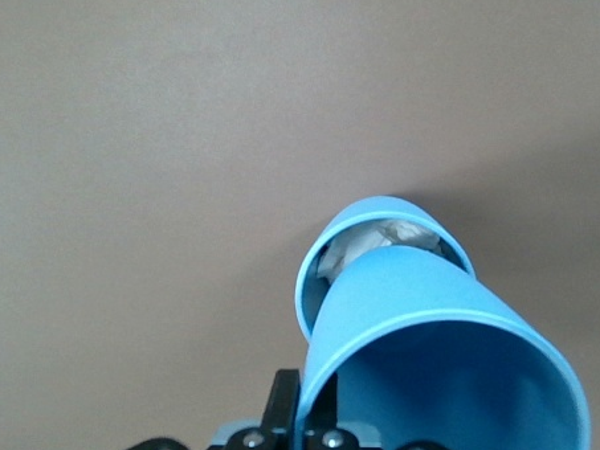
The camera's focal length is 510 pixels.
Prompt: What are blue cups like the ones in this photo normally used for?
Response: Holding drinks

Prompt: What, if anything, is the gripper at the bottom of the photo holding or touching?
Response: It is holding a blue cup by its rim.

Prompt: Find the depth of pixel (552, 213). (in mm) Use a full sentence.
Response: The camera is separated from pixel (552, 213) by 301 millimetres.

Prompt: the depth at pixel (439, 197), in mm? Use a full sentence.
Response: The camera sees pixel (439, 197) at a depth of 309 millimetres.

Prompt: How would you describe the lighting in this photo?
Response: Dim and soft, with faint shadows

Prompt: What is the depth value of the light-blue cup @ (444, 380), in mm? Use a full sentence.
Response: From the lens, the light-blue cup @ (444, 380) is about 217 millimetres away.

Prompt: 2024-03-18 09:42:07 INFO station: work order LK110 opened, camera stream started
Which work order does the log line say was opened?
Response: The log line says work order LK110 was opened.

